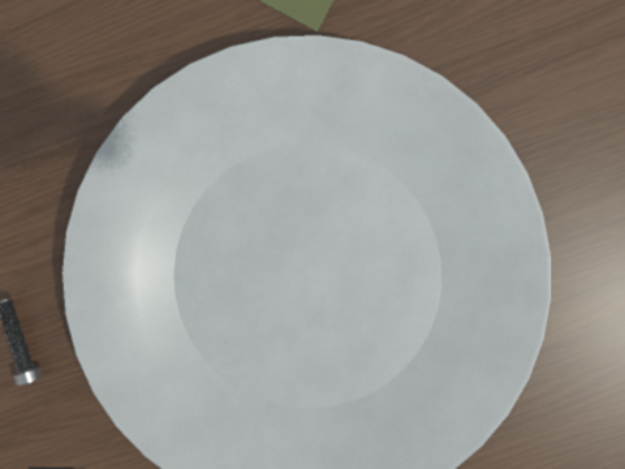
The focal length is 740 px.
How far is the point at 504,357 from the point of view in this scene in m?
0.410

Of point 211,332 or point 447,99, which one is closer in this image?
point 447,99

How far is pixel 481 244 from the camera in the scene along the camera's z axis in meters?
0.411

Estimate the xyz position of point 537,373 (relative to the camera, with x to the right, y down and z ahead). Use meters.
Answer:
(0.131, 0.081, 0.430)

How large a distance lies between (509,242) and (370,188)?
0.269ft

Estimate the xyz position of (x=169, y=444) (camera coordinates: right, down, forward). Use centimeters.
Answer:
(-8.0, 11.8, 42.0)

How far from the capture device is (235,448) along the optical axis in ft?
1.398

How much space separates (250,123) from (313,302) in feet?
0.352

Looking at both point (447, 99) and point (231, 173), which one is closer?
point (447, 99)

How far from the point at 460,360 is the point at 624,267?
0.354ft

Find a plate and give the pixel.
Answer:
(306, 265)

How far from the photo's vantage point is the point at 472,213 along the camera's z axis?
40.9cm

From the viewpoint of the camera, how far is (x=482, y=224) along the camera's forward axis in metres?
0.408

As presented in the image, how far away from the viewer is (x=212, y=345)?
0.429 meters

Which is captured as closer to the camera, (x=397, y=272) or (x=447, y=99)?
(x=447, y=99)

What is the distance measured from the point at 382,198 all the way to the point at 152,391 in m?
0.169

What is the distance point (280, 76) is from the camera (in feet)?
1.303

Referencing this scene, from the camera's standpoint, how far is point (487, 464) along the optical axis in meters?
0.437

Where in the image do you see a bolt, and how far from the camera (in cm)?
(17, 344), 42.5 cm
